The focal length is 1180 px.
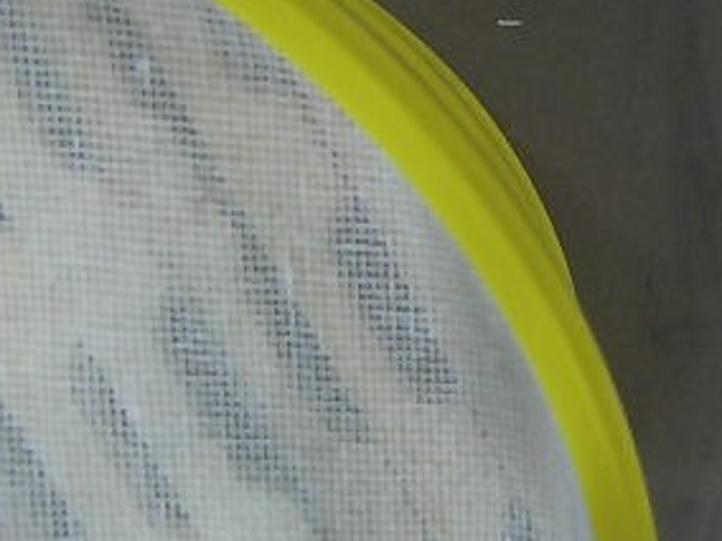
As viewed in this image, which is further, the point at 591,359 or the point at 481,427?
the point at 481,427

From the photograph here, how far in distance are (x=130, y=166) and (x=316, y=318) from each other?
0.03m

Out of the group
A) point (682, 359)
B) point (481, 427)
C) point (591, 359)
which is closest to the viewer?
point (591, 359)

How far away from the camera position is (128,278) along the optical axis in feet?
0.56

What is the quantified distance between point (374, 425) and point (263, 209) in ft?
0.11

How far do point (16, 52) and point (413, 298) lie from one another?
6.1 centimetres

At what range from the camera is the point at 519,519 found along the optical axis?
16.4 centimetres

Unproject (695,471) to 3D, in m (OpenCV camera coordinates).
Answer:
(0.075, 0.046, 0.260)

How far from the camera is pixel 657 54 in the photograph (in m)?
0.24

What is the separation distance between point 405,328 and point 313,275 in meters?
0.01

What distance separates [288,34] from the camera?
122 millimetres

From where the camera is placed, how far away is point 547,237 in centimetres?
24.1

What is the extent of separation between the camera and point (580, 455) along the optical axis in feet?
0.43

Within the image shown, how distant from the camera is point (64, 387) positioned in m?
0.17

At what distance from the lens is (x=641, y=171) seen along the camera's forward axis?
9.77 inches

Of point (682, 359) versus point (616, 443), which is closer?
point (616, 443)

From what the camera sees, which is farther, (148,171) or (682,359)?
(682,359)

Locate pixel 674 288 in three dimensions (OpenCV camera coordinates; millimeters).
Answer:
(69, 4, 252)

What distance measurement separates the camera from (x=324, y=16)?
12.3cm

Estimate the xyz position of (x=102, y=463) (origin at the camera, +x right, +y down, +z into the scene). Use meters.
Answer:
(-0.036, 0.027, 0.177)

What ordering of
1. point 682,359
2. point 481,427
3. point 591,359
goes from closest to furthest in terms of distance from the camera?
1. point 591,359
2. point 481,427
3. point 682,359

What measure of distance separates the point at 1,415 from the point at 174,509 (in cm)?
2.8
